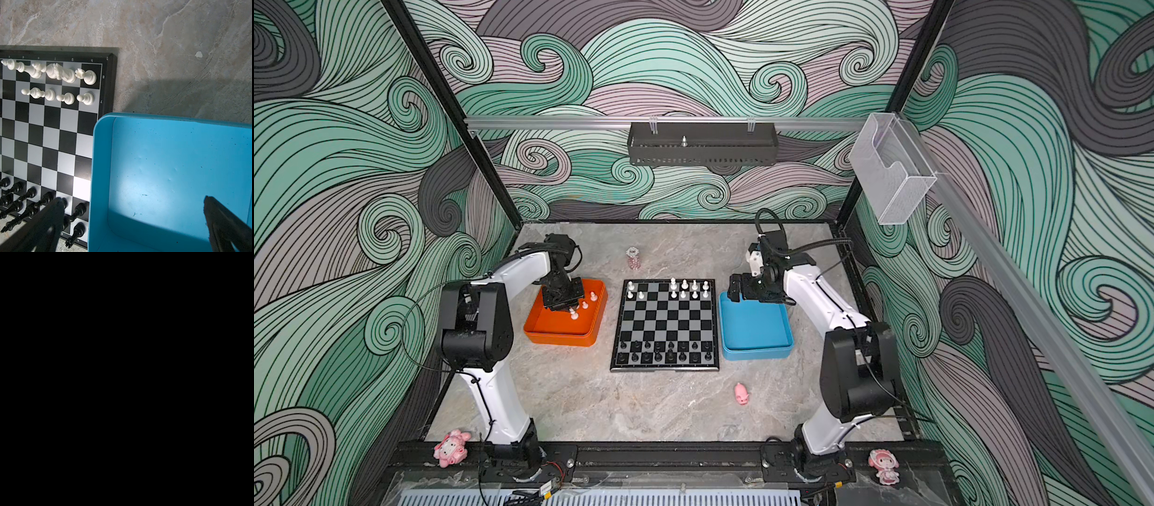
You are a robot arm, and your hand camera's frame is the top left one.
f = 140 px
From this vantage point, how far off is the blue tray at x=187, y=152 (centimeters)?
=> 18.1 centimeters
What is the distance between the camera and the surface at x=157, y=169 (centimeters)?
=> 19.6 centimeters
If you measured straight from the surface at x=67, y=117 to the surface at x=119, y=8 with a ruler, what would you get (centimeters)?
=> 16.4 centimeters
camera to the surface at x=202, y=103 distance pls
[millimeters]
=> 173 millimeters
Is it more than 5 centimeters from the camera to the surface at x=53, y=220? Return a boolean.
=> true
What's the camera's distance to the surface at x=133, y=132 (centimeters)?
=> 20.2 centimeters
